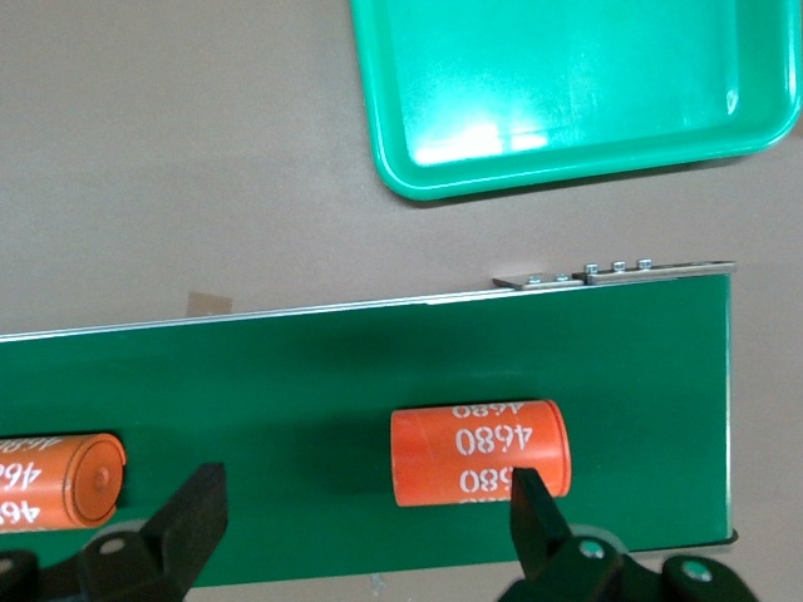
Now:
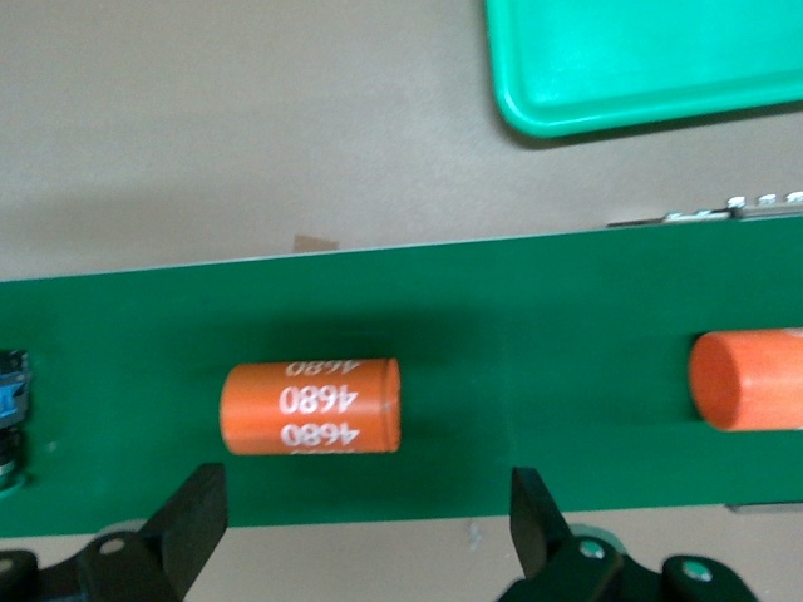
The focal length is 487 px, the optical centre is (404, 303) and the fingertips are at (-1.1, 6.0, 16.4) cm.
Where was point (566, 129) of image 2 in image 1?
[445, 192]
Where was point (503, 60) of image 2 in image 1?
[379, 128]
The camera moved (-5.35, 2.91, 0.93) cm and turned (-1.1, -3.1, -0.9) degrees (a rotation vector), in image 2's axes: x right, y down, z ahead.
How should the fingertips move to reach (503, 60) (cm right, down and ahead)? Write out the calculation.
Same point in image 1: (379, 128)
Lens distortion: small
Corrected for the turn = (379, 128) rotated by (1.1, 3.1, 0.9) degrees = (408, 117)
Disparity in x = 408 − 503 = -95 px
Pixels from centre = 408 − 404 = 4 px
Depth = (focal length × move right − pixels from centre × move ahead) / disparity = (487 × (-5.35) − 4 × 0.93) / (-95) = (-2605.45 − 3.72) / (-95) = -2609.17 / (-95) = 27.5 cm
Right of the camera = (x − centre x) × depth / focal length = (503 − 404) × 27.5 / 487 = 5.6 cm
Down from the camera = (y − centre y) × depth / focal length = (60 − 303) × 27.5 / 487 = -13.7 cm
Offset = (right, down, depth) − fingertips = (5.6, -13.7, 27.5) − (-1.1, 6.0, 16.4) = (6.7, -19.7, 11.1) cm
Would the fingertips close on that exact spot? no
